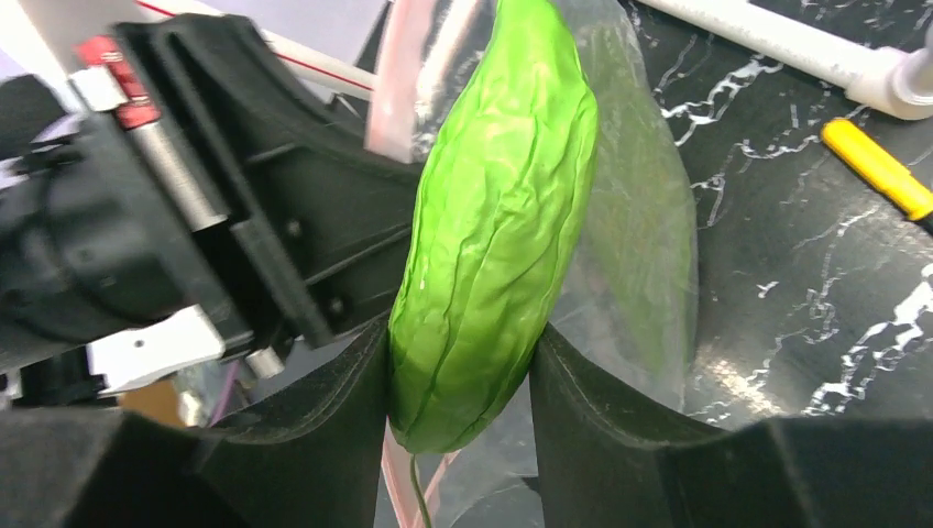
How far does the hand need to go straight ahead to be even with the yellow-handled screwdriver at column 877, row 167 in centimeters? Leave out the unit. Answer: 16
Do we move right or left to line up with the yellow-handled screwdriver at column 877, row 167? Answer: right
